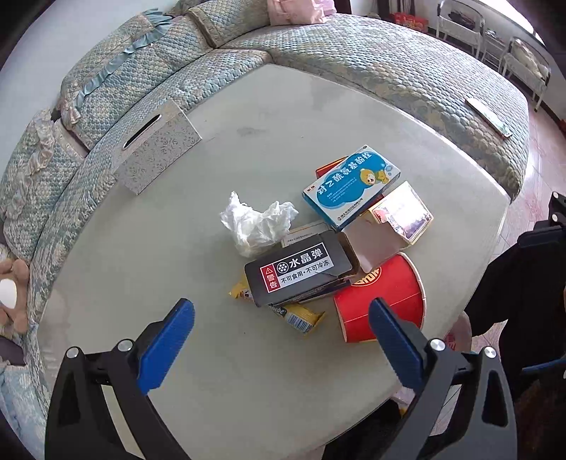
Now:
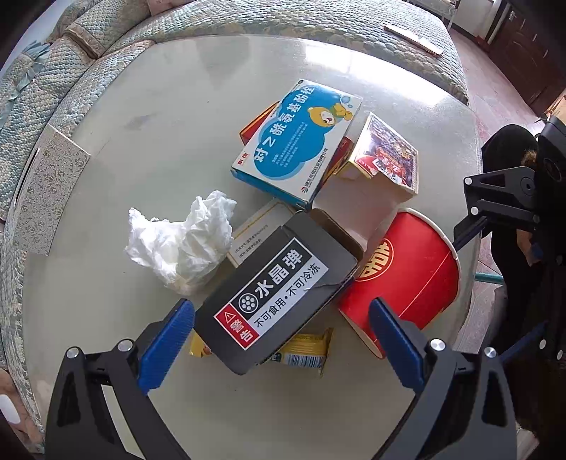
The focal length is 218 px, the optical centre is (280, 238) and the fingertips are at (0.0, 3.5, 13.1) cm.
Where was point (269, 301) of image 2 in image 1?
[294, 270]
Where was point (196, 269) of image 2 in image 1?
[261, 240]
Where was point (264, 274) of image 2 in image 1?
[297, 255]
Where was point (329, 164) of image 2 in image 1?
[361, 208]
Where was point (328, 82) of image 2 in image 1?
[391, 148]
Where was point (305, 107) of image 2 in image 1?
[360, 167]
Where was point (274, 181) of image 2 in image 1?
[324, 208]
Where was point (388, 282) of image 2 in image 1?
[369, 292]
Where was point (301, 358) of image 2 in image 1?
[297, 320]
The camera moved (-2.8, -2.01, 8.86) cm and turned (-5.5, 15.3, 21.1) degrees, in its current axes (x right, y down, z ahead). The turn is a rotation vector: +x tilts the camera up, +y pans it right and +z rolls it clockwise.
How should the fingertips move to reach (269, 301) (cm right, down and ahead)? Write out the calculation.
In image 1: (294, 270)
Lens distortion: small
With the camera's turn undone = (294, 270) rotated by (5.5, -15.3, -21.1) degrees = (243, 253)
Parallax in y = 253 - 301 = -48 px
Pixels from centre = 253 - 238 = 15 px
Depth = (focal length * move down - pixels from centre * move ahead) / parallax = (218 * (-2.01) - 15 * 8.86) / (-48) = (-438.18 - 132.9) / (-48) = -571.08 / (-48) = 11.9 cm
Right of the camera = (x - centre x) * depth / focal length = (269 - 280) * 11.9 / 218 = -0.6 cm
Down from the camera = (y - centre y) * depth / focal length = (301 - 238) * 11.9 / 218 = 3.4 cm
From the fingertips = (right, down, depth) - fingertips = (-0.6, 3.4, 11.9) - (0.0, 3.5, 13.1) = (-0.6, -0.1, -1.2) cm
Would closing now pinch that exact spot? yes
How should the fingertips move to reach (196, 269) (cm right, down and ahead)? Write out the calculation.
In image 1: (261, 240)
Lens distortion: small
With the camera's turn undone = (261, 240) rotated by (5.5, -15.3, -21.1) degrees = (199, 237)
Parallax in y = 237 - 269 = -32 px
Pixels from centre = 237 - 238 = -1 px
Depth = (focal length * move down - pixels from centre * move ahead) / parallax = (218 * (-2.01) - (-1) * 8.86) / (-32) = (-438.18 - (-8.86)) / (-32) = -429.32 / (-32) = 13.4 cm
Right of the camera ≈ -5.5 cm
Down from the camera ≈ 2.0 cm
From the fingertips = (right, down, depth) - fingertips = (-5.5, 2.0, 13.4) - (0.0, 3.5, 13.1) = (-5.5, -1.5, 0.3) cm
Would closing now pinch that exact spot? no
